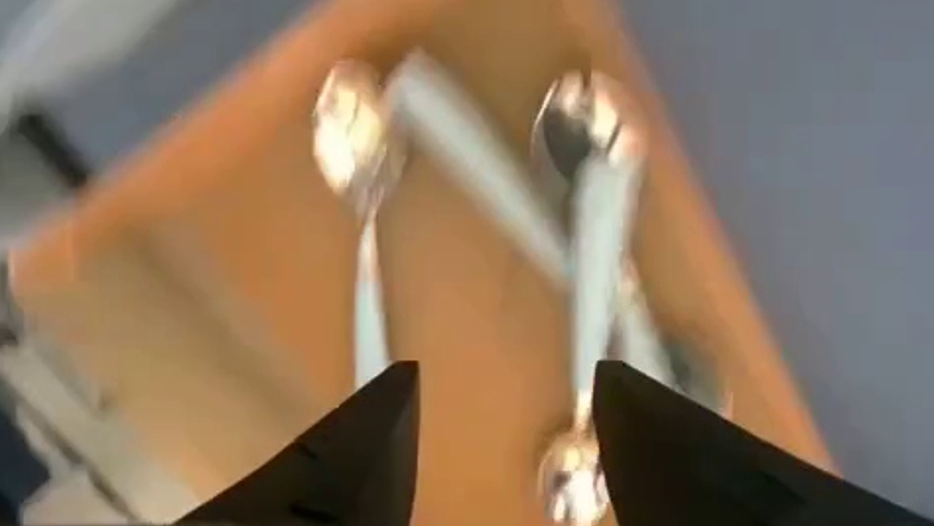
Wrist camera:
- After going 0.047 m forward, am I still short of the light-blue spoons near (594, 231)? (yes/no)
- Yes.
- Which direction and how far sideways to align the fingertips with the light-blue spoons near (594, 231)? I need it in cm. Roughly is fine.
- Right: 3 cm.
